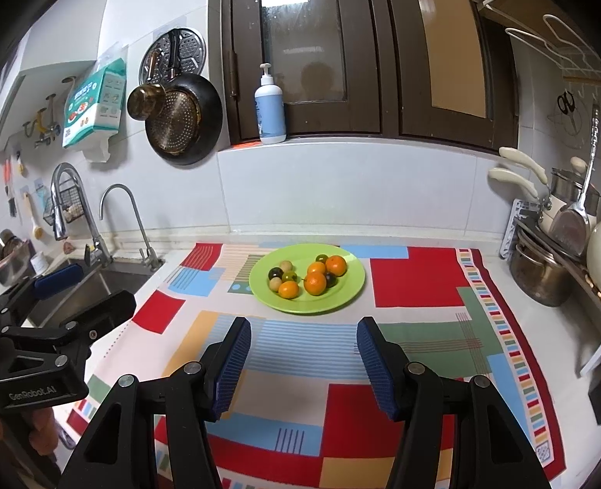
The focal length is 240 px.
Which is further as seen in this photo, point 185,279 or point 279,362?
point 185,279

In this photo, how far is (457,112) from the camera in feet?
1.344

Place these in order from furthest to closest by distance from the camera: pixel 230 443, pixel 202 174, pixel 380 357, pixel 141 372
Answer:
pixel 202 174, pixel 141 372, pixel 230 443, pixel 380 357

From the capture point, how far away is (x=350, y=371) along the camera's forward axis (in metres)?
0.276

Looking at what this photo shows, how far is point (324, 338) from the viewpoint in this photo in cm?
33.1

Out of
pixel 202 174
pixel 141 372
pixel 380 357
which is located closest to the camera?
pixel 380 357

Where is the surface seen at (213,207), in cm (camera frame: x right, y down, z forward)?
(-21.9, -9.4, 56.7)

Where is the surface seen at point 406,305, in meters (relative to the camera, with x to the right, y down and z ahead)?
(0.182, 0.103, 0.373)

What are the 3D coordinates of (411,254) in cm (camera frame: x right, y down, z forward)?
(24.7, 2.0, 49.1)

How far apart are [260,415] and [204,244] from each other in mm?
463

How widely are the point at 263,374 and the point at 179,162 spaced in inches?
19.57

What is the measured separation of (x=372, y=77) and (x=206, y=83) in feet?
1.174

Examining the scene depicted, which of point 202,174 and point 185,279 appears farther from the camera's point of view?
point 202,174

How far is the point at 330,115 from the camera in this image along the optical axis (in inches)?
18.99

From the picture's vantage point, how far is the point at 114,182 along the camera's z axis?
0.572 metres

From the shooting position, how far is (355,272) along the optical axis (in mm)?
443

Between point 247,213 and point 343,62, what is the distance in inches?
17.00

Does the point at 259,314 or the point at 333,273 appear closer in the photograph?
the point at 259,314

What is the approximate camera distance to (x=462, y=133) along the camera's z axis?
0.429 metres

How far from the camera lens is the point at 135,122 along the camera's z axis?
0.472m

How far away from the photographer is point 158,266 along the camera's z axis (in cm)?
57.0

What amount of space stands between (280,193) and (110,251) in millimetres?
685

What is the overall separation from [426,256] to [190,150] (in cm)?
57.7
